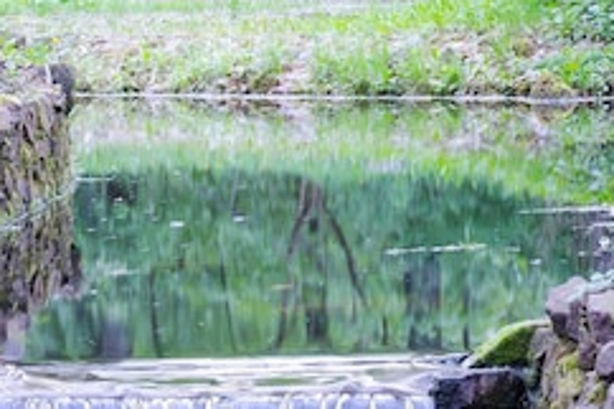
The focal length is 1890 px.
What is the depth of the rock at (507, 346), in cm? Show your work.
Edges: (465, 365), (548, 321)
Physical size ≈ 39.9 cm
Size in the image = √((548 − 465)² + (365 − 321)²) = 94 px
Distance = focal length × physical size / size in the image = 1890 × 39.9 / 94 = 802.2 cm
